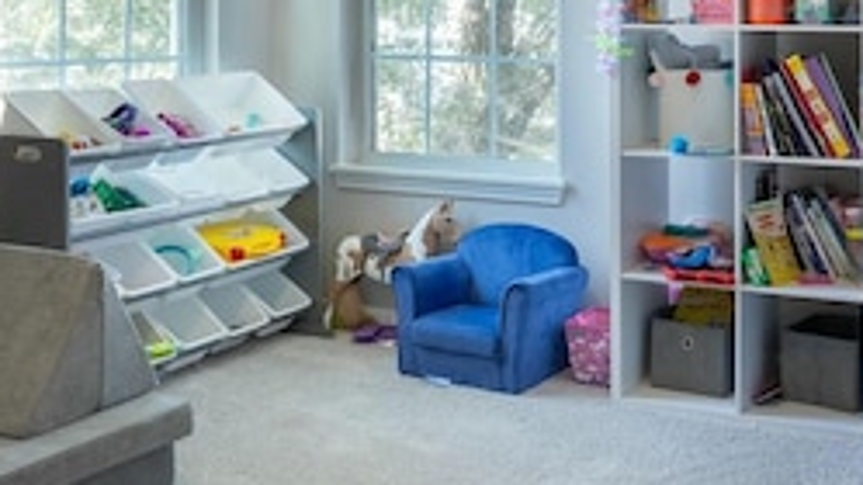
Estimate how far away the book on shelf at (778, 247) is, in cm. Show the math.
Endpoints: (761, 200), (785, 286)
Physical span ≈ 26.4 cm
Span in pixels = sqrt((785 - 761)^2 + (286 - 200)^2) = 89 px
Focal length ≈ 1350 px
Distance from the camera = focal length * physical span / span in pixels = 1350 * 26.4 / 89 = 400.4 cm
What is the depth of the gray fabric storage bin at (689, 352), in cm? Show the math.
Endpoints: (646, 357), (733, 357)
Physical span ≈ 26.2 cm
Span in pixels = 733 - 646 = 87 px
Distance from the camera = focal length * physical span / span in pixels = 1350 * 26.2 / 87 = 406.6 cm
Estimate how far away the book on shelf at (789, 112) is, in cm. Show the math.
Endpoints: (768, 65), (803, 157)
Physical span ≈ 28.7 cm
Span in pixels = sqrt((803 - 768)^2 + (157 - 65)^2) = 98 px
Distance from the camera = focal length * physical span / span in pixels = 1350 * 28.7 / 98 = 395.4 cm
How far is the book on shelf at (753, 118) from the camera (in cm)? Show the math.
Endpoints: (753, 80), (756, 156)
Physical span ≈ 22.4 cm
Span in pixels = sqrt((756 - 753)^2 + (156 - 80)^2) = 76 px
Distance from the camera = focal length * physical span / span in pixels = 1350 * 22.4 / 76 = 397.9 cm
